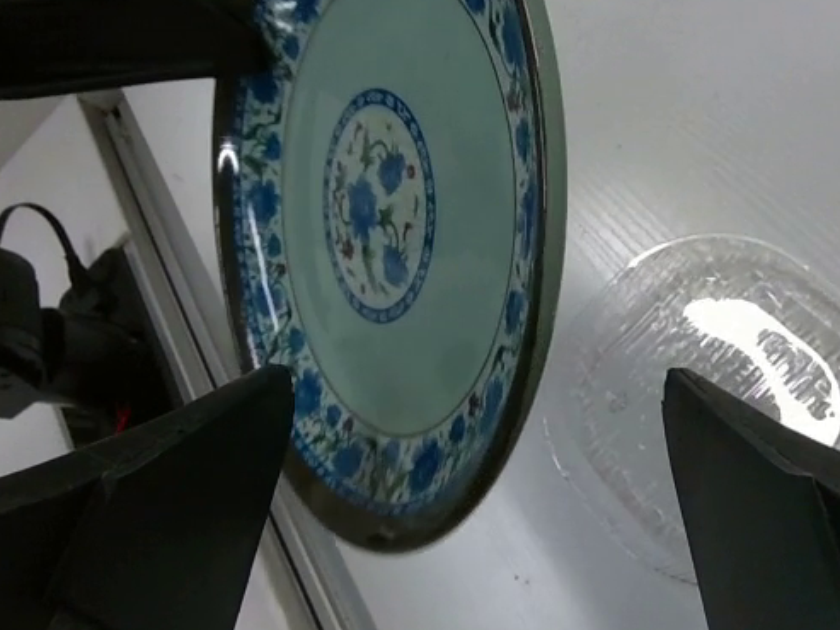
**fingertips to the teal plate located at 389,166, forward component along the gripper's axis only in millimetres?**
approx. 39 mm

**How far to the side of the end effector does the teal plate lie in millimetres?**
left 20 mm

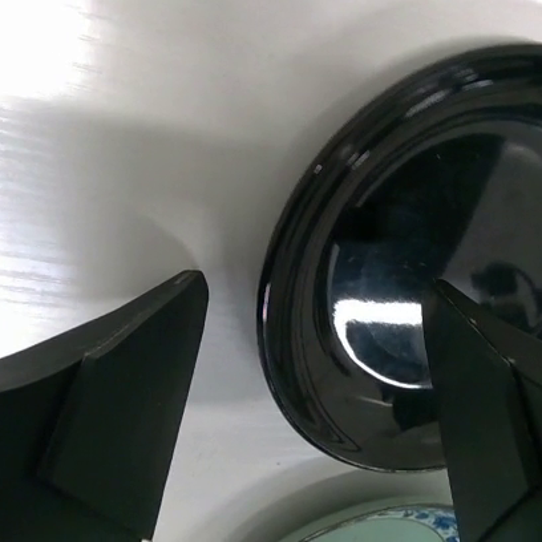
**fingertips to the plate located at 508,176, forward component along the gripper's axis only in millimetres?**
approx. 36 mm

**How far to the side of the end effector does the plate located at 508,176 lie in millimetres?**
right 61 mm

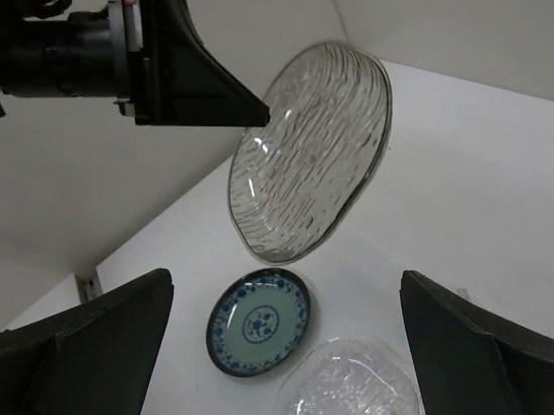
**fingertips to the teal plate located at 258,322, forward component along the gripper's axis only in millimetres?**
approx. 157 mm

**How far to the side of the end effector does the teal plate lie in millimetres?**
left 50 mm

